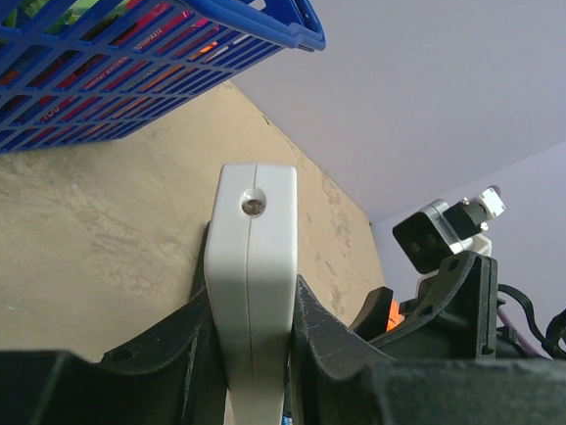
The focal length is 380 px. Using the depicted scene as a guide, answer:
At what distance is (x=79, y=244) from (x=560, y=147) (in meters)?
0.978

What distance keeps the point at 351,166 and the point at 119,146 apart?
1.888 feet

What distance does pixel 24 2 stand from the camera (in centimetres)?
13.3

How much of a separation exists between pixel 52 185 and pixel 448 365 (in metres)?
0.315

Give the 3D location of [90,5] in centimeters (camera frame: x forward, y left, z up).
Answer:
(15.1, 7.6, 8.2)

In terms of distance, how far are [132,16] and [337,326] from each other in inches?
5.77

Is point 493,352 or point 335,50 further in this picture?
point 335,50

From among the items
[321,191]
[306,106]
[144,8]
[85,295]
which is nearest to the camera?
[144,8]

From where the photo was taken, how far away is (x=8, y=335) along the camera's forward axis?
0.218 meters

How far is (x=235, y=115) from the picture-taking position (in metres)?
0.598

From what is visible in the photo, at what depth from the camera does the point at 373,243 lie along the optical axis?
3.103 ft

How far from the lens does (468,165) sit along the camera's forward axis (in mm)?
887

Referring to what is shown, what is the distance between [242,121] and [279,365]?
539 millimetres

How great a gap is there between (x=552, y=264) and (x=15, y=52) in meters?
0.906

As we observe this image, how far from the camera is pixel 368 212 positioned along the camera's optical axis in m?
1.001

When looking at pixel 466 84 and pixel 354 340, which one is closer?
pixel 354 340

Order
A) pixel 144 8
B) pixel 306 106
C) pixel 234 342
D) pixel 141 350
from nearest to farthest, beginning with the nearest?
pixel 141 350 < pixel 234 342 < pixel 144 8 < pixel 306 106

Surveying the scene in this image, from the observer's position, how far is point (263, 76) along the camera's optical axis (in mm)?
638

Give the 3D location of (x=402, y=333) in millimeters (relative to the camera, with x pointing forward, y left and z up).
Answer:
(176, -56, -57)

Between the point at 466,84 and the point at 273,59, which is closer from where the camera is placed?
the point at 273,59

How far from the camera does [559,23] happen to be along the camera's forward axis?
62.3 centimetres

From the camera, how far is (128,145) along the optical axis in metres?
0.371

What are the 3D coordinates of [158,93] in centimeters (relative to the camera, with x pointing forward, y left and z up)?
(27.0, 8.8, 8.4)
